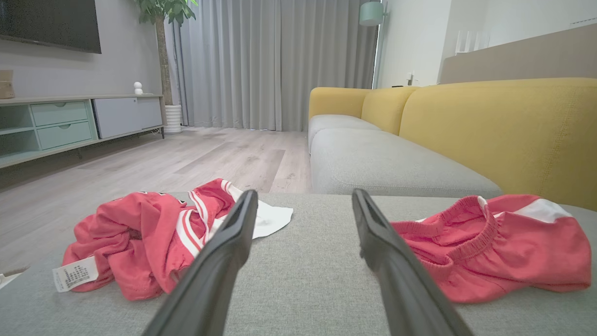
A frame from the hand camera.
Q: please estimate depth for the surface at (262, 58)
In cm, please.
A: 352.0 centimeters.
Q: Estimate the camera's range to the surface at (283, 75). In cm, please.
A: 359.4 centimeters.
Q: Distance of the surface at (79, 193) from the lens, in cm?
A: 133.1 centimeters.
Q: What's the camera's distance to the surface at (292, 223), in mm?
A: 374 millimeters.
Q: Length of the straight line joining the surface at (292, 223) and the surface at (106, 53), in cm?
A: 298.0 centimeters.
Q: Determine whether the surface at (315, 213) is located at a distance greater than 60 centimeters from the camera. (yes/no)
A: No.
